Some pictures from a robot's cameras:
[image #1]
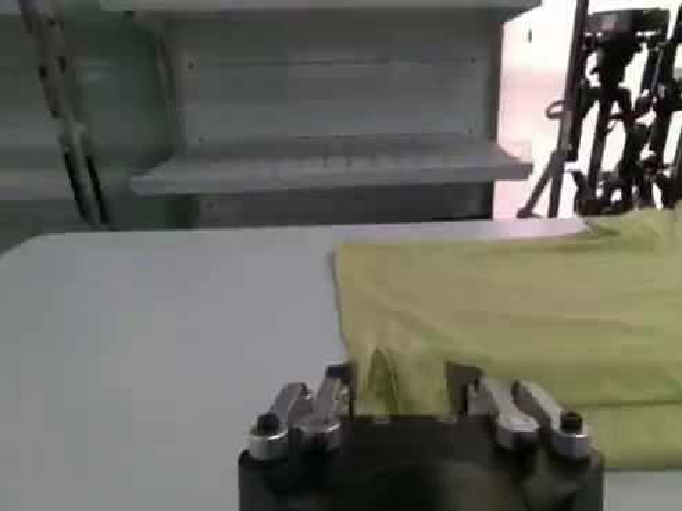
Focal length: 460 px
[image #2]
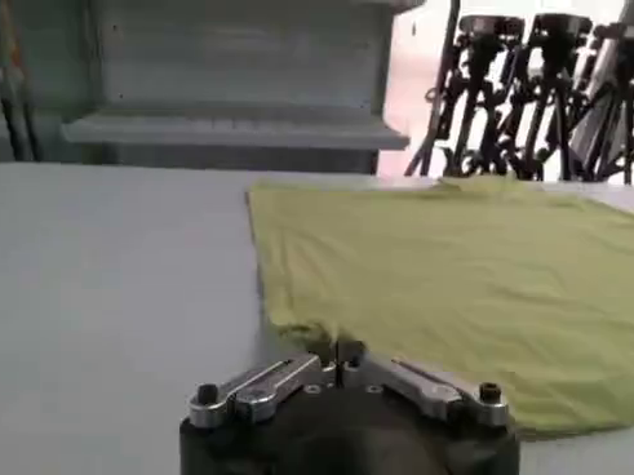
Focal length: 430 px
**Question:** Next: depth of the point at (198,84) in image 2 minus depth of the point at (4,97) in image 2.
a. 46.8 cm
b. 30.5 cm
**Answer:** a

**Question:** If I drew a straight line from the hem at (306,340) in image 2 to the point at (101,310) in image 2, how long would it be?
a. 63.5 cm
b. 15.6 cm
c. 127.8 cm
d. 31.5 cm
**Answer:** b

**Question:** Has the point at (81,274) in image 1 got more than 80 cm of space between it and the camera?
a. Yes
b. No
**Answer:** b

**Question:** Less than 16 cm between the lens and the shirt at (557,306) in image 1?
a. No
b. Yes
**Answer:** a

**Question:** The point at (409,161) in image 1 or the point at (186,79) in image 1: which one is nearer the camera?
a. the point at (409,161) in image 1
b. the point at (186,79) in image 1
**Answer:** a

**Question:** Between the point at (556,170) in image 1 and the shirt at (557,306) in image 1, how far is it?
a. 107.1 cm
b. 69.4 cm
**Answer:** b

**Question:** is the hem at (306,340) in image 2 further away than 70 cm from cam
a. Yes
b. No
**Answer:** b

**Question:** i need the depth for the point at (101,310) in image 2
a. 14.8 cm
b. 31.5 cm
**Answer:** b

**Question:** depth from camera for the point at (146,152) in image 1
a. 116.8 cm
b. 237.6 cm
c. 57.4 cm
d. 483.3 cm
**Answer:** a

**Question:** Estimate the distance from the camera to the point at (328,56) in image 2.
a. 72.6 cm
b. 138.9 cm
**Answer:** b

